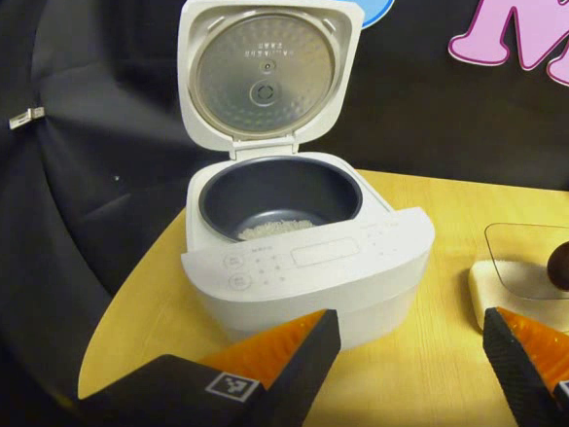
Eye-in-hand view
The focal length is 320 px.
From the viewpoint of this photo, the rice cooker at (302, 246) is 24.8 cm away.
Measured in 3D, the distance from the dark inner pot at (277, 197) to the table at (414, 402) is 37.0 cm.
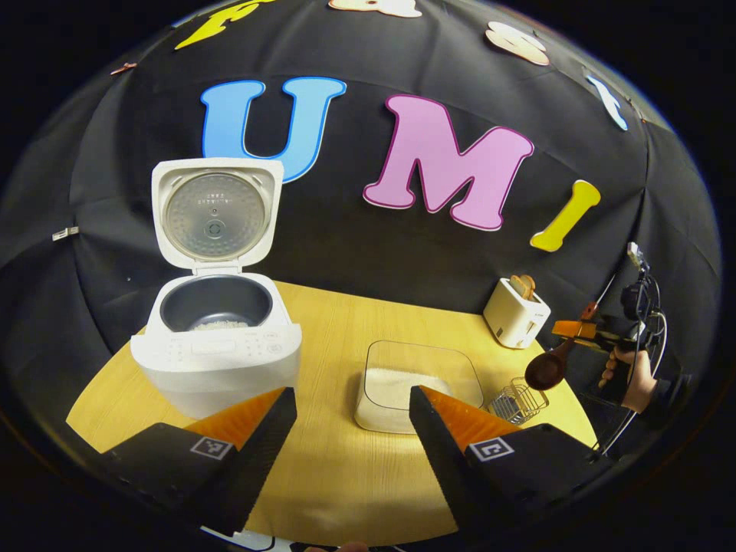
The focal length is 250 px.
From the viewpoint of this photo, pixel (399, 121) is 39.9 cm away.
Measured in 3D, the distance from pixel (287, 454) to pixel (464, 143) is 71.4 cm.
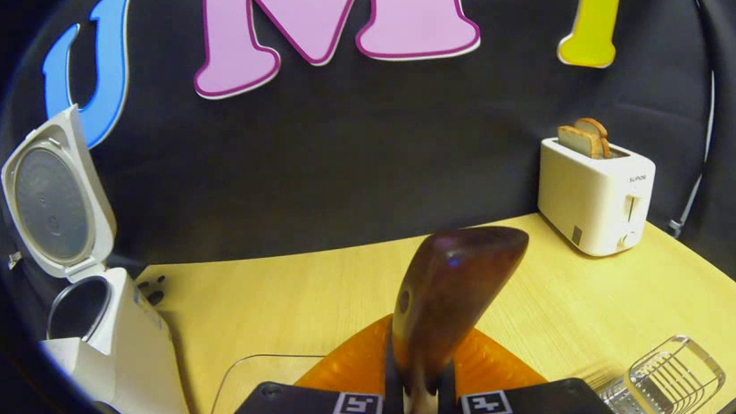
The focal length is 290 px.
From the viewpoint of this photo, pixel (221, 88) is 31.0 cm away.
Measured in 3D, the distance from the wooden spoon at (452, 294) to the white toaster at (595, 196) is 39.3 cm.
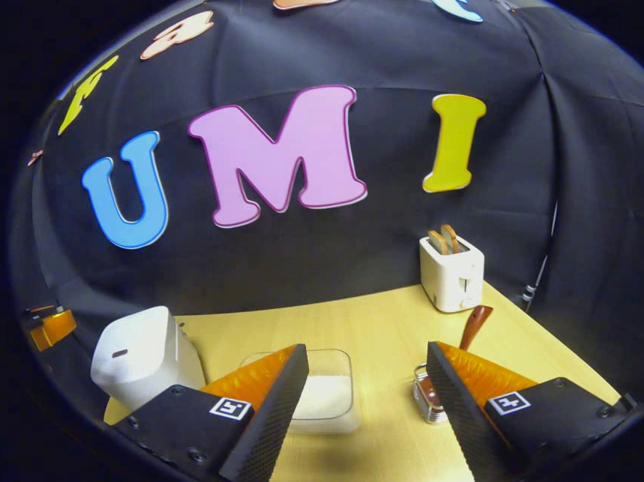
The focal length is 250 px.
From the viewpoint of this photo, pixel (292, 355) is 12.8 cm away.
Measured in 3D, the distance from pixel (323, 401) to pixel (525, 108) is 100.7 cm.
